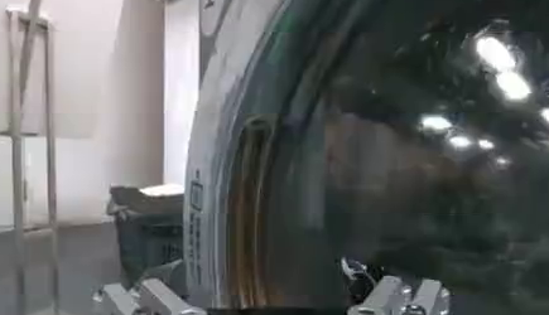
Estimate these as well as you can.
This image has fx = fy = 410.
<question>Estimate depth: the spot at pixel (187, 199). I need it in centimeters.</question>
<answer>34.5</answer>
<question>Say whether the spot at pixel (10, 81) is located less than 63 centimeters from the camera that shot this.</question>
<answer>No.</answer>
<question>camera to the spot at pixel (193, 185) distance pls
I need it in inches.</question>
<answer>13.2</answer>
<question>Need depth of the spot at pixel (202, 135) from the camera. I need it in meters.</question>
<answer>0.323</answer>
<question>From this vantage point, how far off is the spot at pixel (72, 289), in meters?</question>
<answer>1.666</answer>
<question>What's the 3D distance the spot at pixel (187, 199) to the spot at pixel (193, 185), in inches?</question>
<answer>0.7</answer>
